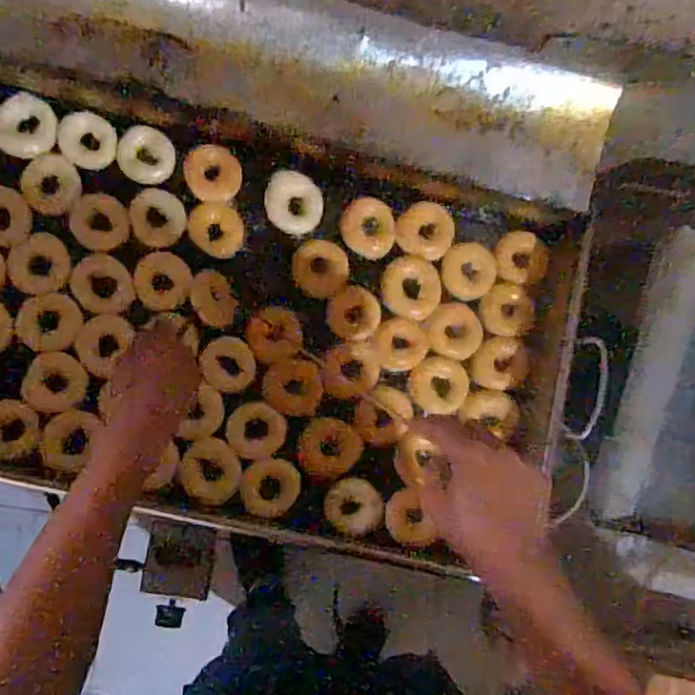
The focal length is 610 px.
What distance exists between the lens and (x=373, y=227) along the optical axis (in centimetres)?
81.6

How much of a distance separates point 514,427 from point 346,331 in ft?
0.825

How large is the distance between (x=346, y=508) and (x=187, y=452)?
212 millimetres

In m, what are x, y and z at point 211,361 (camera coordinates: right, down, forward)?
(-0.174, 0.021, 0.756)

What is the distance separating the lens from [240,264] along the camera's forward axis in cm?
78.9

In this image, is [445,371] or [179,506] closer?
[179,506]

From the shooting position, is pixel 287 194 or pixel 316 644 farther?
pixel 287 194

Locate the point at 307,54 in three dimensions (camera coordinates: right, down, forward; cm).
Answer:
(-4.9, -33.6, 72.9)

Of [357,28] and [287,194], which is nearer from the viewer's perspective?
[357,28]

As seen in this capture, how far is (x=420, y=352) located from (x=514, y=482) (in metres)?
0.205

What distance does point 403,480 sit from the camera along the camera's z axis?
2.518 feet

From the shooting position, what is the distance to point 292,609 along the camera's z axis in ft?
2.339

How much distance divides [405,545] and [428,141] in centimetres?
50.5

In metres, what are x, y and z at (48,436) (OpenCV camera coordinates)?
(-0.365, 0.110, 0.708)

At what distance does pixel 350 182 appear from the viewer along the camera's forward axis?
79.7cm

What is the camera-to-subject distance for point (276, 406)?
2.515 ft

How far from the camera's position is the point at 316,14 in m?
0.707

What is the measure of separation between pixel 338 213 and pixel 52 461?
476mm

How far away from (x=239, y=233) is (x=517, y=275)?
14.63 inches

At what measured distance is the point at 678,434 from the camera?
0.810 m

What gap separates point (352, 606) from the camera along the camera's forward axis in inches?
28.27
